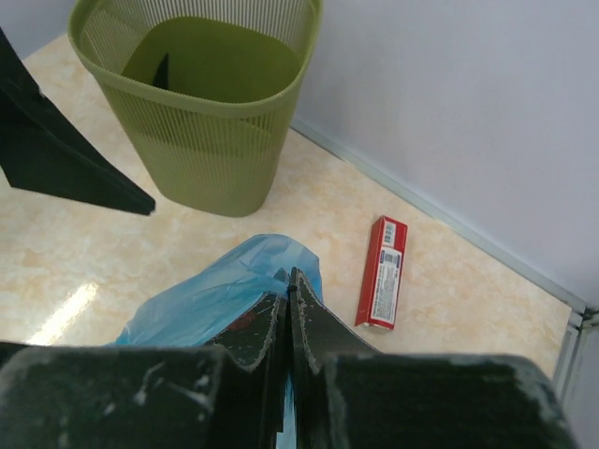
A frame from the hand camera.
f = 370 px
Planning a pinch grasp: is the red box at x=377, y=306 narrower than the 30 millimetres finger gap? no
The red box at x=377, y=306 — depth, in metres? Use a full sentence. From the lens, the red box at x=377, y=306 is about 0.546 metres away.
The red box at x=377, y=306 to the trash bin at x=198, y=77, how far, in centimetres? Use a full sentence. distance from the red box at x=377, y=306 to the trash bin at x=198, y=77 is roughly 47.3 centimetres
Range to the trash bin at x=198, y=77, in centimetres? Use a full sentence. From where the picture was taken, the trash bin at x=198, y=77 is about 61.4 centimetres away.
